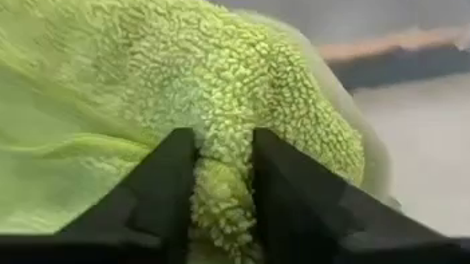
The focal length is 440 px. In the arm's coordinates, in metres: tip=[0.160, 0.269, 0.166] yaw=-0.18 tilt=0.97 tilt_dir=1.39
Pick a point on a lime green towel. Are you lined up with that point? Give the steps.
Lime green towel: at (221, 212)
Going straight down, the gripper lands at: (225, 150)
Error right in the picture: about -0.002 m
Error up in the picture: about -0.021 m
Picture right, in the arm's axes = (cos(yaw), sin(yaw)) = (cos(-0.18), sin(-0.18)) = (0.984, -0.179)
Picture up, in the arm's axes = (-sin(yaw), cos(yaw)) = (0.179, 0.984)
Move = error right * picture right + error up * picture up = -0.002 * (0.984, -0.179) + (-0.021) * (0.179, 0.984) = (-0.006, -0.020) m
Target = tip + move = (0.160, 0.269) + (-0.006, -0.020) = (0.154, 0.249) m
Distance to move = sqrt((-0.006)^2 + (-0.020)^2) = 0.021 m
Lined up (within 0.02 m)? 0.021 >= 0.02, so no
